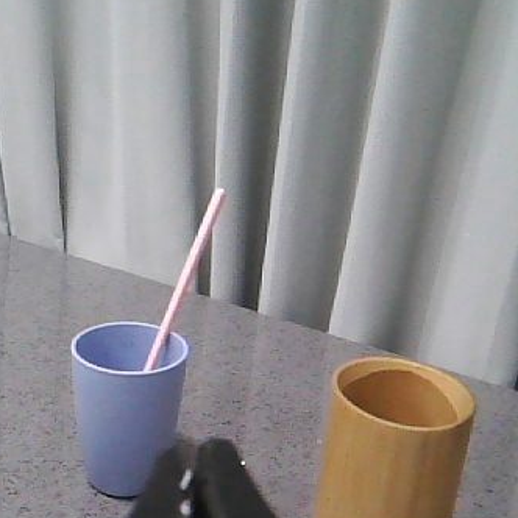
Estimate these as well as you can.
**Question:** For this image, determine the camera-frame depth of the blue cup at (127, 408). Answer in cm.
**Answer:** 49.2 cm

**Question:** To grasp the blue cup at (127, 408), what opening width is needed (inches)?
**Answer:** 2.7 in

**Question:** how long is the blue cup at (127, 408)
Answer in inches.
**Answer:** 4.8 in

